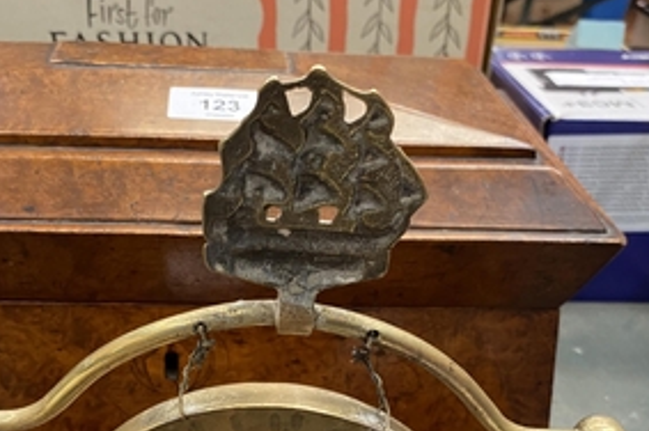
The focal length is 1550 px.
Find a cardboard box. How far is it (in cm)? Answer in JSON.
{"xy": [124, 19], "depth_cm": 88.2}
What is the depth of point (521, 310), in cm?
67.0
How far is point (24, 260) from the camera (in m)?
0.634
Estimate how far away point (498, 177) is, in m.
0.664
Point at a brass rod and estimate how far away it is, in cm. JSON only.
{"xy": [267, 317], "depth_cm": 50.9}
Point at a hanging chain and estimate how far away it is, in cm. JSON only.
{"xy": [372, 372], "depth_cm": 51.3}
